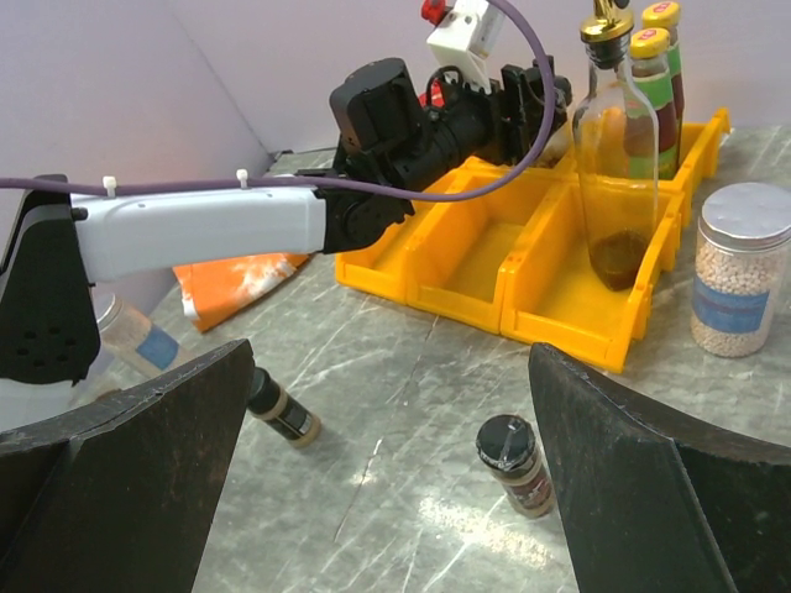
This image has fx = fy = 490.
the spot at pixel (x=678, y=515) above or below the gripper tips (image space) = below
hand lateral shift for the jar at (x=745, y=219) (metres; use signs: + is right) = 0.236
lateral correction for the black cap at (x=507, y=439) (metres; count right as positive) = 0.075
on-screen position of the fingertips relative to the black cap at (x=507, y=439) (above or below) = above
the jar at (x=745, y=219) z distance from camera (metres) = 0.327
